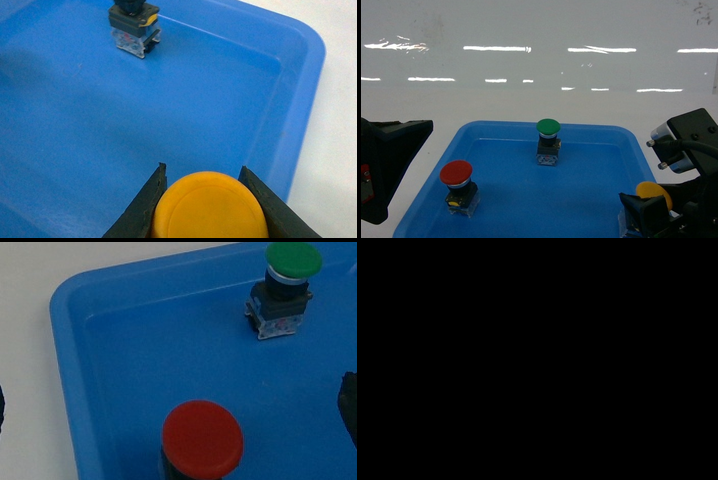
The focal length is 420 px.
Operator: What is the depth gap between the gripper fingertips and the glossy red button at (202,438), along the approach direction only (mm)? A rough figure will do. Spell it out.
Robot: fifty-seven millimetres
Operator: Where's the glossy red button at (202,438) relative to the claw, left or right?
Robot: right
